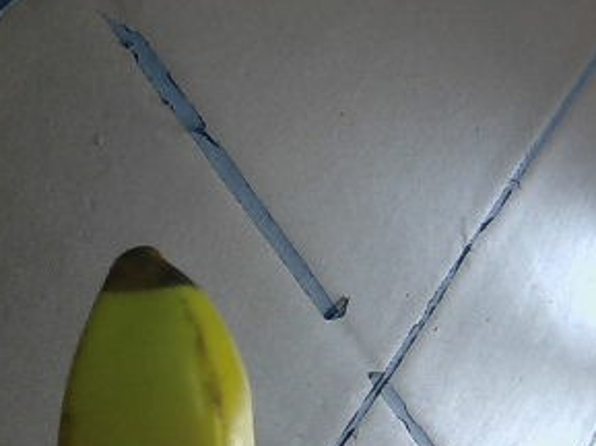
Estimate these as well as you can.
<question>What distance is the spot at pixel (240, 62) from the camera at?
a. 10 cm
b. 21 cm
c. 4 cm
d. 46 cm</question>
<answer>d. 46 cm</answer>
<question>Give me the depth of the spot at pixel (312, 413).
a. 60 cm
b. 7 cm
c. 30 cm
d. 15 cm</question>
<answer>a. 60 cm</answer>
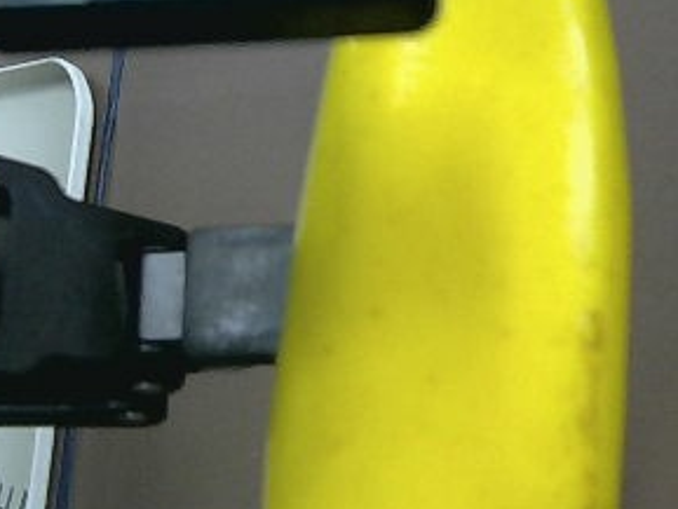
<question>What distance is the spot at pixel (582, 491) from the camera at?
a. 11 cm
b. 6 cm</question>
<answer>a. 11 cm</answer>
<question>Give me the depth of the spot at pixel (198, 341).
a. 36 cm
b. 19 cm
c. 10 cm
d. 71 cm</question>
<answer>b. 19 cm</answer>
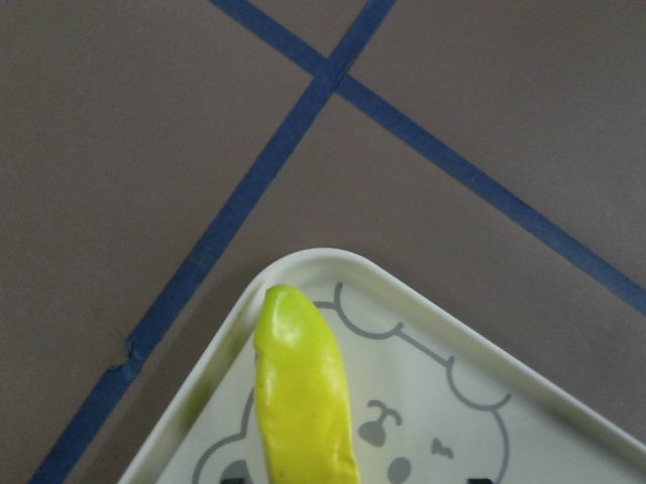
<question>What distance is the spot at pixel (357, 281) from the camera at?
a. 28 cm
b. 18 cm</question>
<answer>b. 18 cm</answer>
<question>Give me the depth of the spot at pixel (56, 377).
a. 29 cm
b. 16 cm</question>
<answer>b. 16 cm</answer>
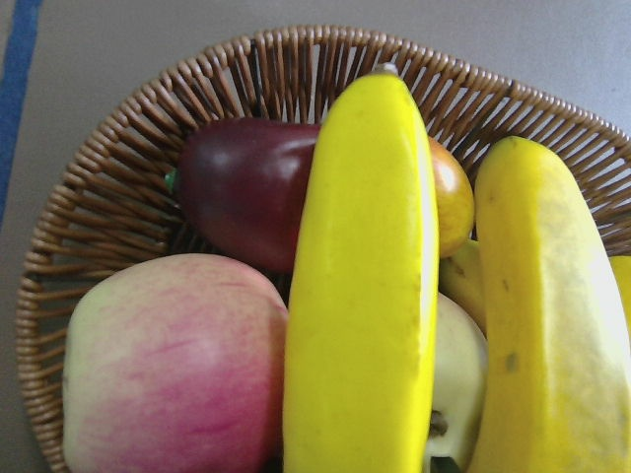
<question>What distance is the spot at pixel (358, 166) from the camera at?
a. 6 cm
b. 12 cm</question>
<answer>b. 12 cm</answer>
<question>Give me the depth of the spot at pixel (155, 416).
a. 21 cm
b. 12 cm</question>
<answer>b. 12 cm</answer>
